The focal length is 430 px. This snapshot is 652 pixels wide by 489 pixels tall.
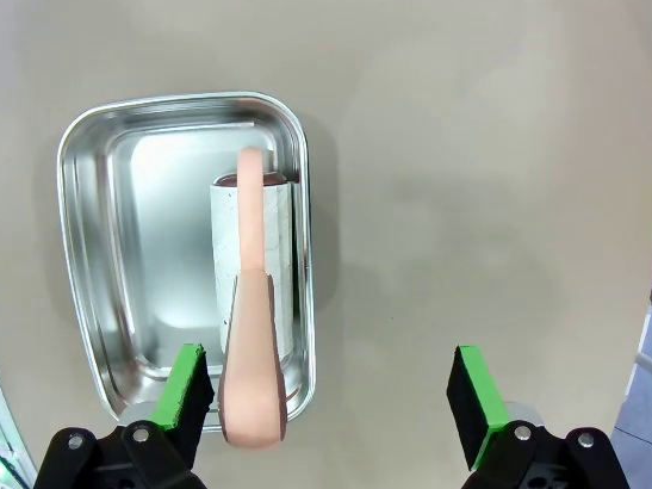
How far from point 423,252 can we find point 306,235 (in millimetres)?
106

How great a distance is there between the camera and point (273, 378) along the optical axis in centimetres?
11.9

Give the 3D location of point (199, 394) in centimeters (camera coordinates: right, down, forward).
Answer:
(-3.9, 4.6, 12.4)

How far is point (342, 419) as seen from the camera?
31.2cm

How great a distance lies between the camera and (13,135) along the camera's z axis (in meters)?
0.22

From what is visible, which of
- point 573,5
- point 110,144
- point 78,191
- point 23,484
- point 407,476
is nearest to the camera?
point 78,191

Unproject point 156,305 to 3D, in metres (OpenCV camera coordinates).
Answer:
(-0.111, 0.040, 0.266)

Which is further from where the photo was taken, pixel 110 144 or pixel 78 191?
pixel 110 144

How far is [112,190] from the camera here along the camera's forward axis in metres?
0.24

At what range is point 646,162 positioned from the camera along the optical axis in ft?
1.02

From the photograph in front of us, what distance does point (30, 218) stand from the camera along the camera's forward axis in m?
0.24

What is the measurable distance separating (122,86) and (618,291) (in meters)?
0.43

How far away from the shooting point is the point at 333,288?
0.28 meters

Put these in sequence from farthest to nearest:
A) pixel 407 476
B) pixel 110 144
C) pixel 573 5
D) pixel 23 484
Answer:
pixel 23 484
pixel 407 476
pixel 573 5
pixel 110 144

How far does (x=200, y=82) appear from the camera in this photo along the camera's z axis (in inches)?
9.45

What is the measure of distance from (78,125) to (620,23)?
40.7 cm

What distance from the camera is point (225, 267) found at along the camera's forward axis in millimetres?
225

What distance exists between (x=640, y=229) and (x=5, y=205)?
0.51 metres

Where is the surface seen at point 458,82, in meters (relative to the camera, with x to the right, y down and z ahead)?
(0.088, -0.108, 0.266)

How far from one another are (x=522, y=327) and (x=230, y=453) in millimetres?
253

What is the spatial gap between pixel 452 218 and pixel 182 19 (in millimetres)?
219

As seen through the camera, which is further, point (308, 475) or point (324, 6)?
point (308, 475)

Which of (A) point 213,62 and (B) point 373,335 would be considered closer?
(A) point 213,62
